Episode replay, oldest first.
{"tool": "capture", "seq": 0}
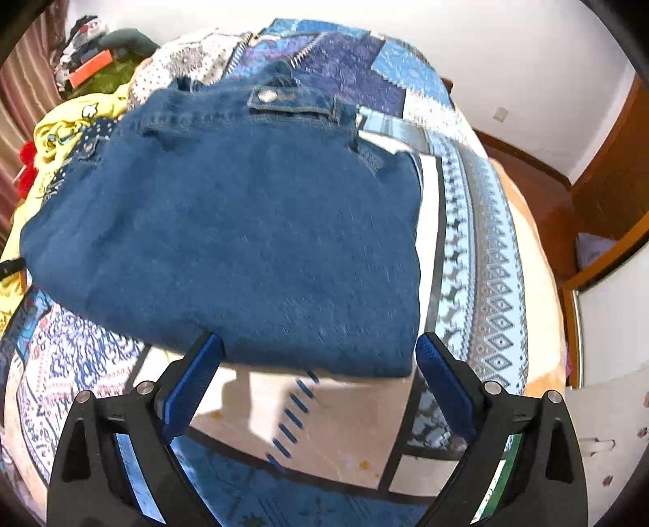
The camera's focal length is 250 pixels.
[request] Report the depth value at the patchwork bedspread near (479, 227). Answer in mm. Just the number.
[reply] 182
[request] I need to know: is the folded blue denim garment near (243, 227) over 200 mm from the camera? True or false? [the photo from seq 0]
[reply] False.
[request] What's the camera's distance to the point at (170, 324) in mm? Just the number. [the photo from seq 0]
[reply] 122
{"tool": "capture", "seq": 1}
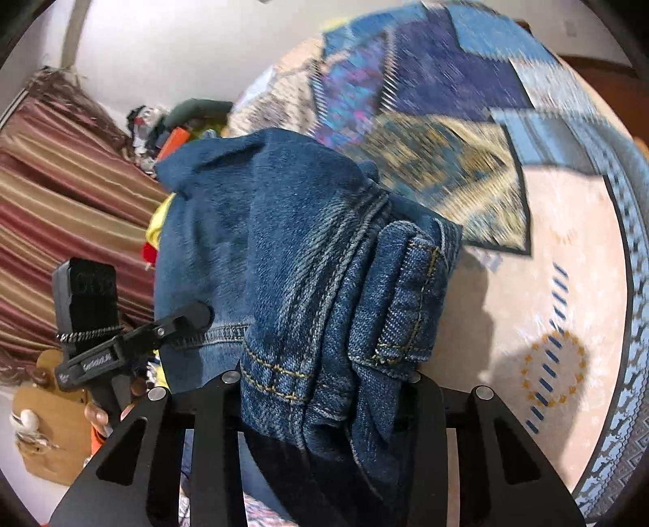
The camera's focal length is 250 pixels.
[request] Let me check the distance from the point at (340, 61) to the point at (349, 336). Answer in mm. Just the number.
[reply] 505
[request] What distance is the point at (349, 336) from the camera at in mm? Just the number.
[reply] 75
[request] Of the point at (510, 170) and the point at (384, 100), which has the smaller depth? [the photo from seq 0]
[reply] point at (384, 100)
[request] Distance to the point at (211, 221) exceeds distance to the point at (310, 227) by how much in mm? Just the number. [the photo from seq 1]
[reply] 70
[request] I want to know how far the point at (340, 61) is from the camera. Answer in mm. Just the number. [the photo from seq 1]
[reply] 357
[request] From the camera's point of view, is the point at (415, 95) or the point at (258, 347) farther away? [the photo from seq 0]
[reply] point at (415, 95)
